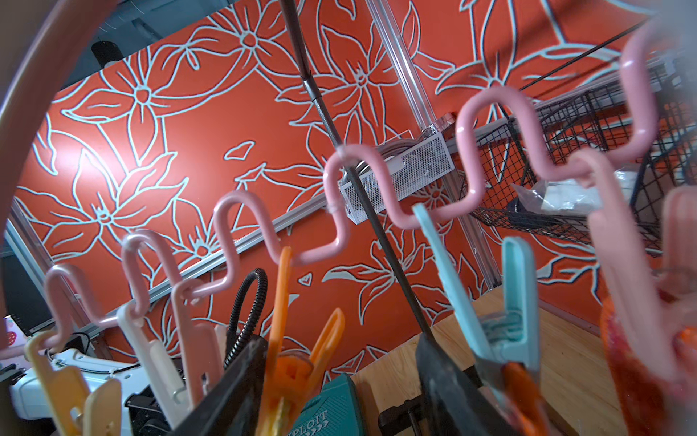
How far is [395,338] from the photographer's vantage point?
28.33 inches

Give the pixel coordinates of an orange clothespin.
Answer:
(286, 358)

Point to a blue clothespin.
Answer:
(509, 302)

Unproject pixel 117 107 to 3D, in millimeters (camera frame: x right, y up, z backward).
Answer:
(-549, 241, -597)

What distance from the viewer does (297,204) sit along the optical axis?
660 mm

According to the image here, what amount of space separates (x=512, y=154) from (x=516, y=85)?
120 mm

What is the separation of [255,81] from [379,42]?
34.2 cm

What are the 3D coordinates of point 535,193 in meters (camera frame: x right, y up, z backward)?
(0.181, 0.016, -0.227)

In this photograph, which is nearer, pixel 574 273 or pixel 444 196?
pixel 574 273

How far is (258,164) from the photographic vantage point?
2.104 ft

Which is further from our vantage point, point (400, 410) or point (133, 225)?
point (133, 225)

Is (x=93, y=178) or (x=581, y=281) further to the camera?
(x=93, y=178)

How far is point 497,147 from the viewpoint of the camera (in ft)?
1.644

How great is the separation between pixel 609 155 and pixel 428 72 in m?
0.606

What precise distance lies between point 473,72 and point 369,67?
0.280 metres

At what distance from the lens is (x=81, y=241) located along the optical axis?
2.003 feet

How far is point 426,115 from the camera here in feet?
2.129

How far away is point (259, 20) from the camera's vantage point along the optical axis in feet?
2.025

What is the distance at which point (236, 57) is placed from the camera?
617 millimetres

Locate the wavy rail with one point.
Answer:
(331, 188)
